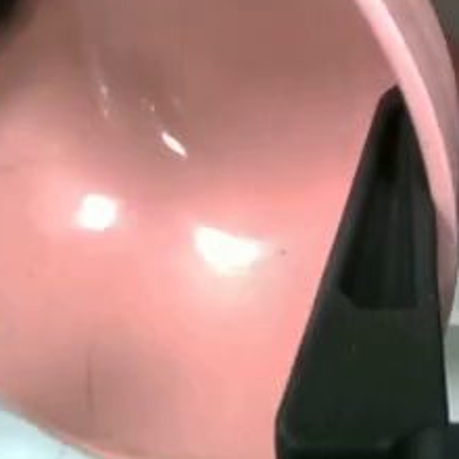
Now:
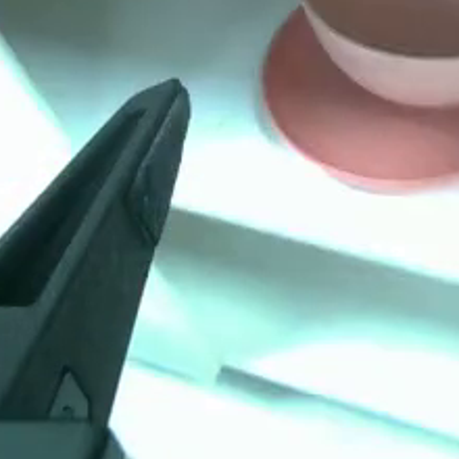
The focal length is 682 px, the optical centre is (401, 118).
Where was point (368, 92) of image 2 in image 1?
hidden
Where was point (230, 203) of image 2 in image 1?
hidden
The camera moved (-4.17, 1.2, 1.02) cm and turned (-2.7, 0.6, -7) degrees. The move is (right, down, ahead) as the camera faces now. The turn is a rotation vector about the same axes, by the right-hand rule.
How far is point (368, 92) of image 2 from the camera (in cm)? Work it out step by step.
In image 1: hidden, so can't triangulate
Depth by eye ≈ 36.5 cm
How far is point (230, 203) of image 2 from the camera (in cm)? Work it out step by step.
In image 1: hidden, so can't triangulate
Depth by eye ≈ 35.1 cm
